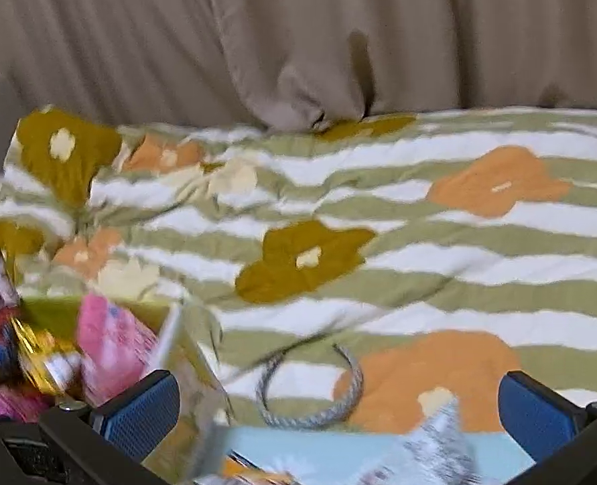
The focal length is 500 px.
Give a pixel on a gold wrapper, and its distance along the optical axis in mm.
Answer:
(35, 358), 363 mm

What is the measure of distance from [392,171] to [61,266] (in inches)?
28.77

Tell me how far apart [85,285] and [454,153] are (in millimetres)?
781

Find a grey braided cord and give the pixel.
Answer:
(313,387)

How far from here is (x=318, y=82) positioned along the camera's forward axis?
1.260 m

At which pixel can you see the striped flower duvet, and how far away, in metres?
(394,220), 0.880 metres

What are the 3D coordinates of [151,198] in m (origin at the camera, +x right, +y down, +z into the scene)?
(-0.338, -0.102, 1.108)

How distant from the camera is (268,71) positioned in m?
1.252

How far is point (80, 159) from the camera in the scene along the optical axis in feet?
3.743

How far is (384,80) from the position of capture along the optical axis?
4.007ft

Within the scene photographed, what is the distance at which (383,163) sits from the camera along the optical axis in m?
1.031

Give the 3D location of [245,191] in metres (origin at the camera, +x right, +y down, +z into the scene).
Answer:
(-0.114, -0.109, 1.065)

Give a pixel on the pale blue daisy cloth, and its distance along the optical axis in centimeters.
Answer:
(300, 444), 38.6 centimeters

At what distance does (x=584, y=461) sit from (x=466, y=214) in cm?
81.9

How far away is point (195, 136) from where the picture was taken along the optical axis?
1.397m

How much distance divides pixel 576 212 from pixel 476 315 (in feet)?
0.962

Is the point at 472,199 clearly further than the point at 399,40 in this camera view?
No

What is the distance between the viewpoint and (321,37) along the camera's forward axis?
1.187m

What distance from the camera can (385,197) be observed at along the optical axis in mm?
945

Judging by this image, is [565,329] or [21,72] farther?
[21,72]
